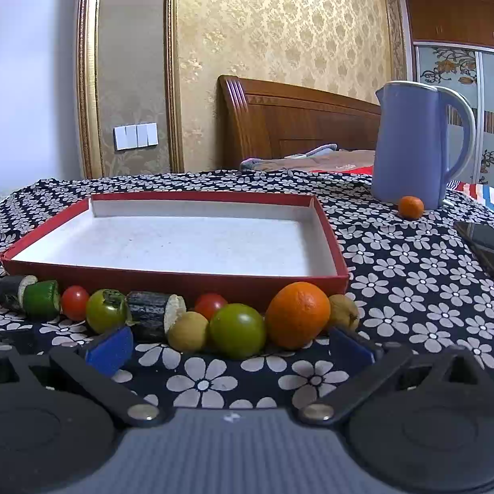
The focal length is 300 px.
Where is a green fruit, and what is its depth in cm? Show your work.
Pixel: (238, 329)
Edge pixels: (224, 306), (253, 354)
Size in the image = √((253 − 224)² + (354 − 306)²) = 56 px
Physical size ≈ 3.4 cm
Distance = focal length × physical size ÷ size in the image = 300 × 3.4 ÷ 56 = 18.2 cm
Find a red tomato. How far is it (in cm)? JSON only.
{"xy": [75, 297], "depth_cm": 20.7}
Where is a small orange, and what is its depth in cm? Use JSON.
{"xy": [410, 206], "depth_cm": 39.4}
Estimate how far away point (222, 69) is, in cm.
120.7
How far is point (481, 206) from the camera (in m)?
0.480
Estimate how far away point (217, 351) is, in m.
0.177
